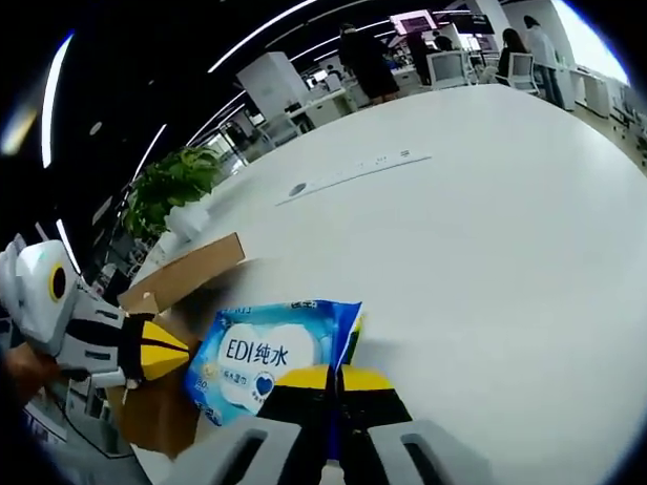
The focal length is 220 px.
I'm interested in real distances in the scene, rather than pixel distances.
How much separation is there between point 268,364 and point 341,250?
0.464 feet

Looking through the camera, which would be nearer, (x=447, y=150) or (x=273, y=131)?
(x=447, y=150)

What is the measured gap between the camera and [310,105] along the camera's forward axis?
269.1cm

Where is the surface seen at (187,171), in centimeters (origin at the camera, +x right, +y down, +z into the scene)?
(-40.3, -21.8, 54.7)

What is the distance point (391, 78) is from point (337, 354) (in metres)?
2.742

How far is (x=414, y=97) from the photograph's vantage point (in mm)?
637

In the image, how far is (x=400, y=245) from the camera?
20.3 centimetres

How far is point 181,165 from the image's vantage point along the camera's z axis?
52.8cm

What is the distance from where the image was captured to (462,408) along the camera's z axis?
8.3 cm

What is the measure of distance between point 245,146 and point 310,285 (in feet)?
18.662

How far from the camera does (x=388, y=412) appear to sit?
0.192 ft

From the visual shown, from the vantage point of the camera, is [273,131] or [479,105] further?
[273,131]

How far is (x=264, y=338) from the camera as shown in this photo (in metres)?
0.155

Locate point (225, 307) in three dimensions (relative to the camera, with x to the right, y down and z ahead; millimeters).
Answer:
(-138, 88, 279)

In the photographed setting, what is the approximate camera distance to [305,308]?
0.151m

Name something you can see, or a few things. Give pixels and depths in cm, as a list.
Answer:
- green plant (173, 185): 53.8 cm
- pack (262, 351): 14.8 cm
- round white table (480, 232): 16.3 cm

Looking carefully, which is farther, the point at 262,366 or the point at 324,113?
the point at 324,113

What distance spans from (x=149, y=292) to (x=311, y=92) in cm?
549.2
